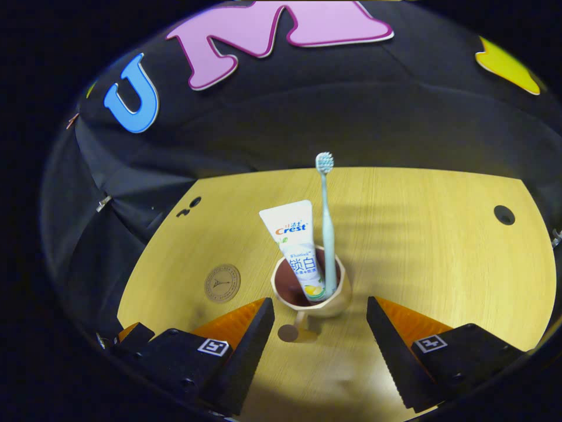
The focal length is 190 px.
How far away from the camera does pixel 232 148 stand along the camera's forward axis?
1.556 ft

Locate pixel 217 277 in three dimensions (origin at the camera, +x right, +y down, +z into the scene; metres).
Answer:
(-0.136, 0.151, 0.354)

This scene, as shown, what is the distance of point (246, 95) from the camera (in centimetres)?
29.6

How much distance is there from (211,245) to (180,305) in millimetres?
188

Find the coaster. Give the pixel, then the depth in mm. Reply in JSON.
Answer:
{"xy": [222, 282], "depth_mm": 339}

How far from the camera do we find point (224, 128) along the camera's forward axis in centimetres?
39.8

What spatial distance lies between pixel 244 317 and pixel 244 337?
0.025m

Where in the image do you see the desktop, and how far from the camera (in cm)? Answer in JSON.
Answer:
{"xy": [438, 258], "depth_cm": 19.8}

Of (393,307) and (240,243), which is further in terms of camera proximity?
(240,243)

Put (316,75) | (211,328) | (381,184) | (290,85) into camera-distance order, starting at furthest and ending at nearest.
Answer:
(381,184)
(290,85)
(316,75)
(211,328)

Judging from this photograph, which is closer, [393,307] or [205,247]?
[393,307]

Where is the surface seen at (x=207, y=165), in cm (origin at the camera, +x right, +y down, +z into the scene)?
(-25.4, -17.2, 59.2)

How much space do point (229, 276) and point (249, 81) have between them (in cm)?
41.5

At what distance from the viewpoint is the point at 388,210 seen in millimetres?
301

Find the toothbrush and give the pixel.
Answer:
(325, 223)

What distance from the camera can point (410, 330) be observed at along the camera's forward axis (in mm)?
66

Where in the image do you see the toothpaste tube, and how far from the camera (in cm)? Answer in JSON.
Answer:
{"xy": [296, 245], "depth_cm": 17.6}

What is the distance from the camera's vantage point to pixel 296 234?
17.7 cm

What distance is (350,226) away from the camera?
0.312 m

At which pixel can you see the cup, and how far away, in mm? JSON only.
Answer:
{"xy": [312, 293], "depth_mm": 178}

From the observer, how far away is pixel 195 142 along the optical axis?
47.3 cm

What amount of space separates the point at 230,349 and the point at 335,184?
1.311ft
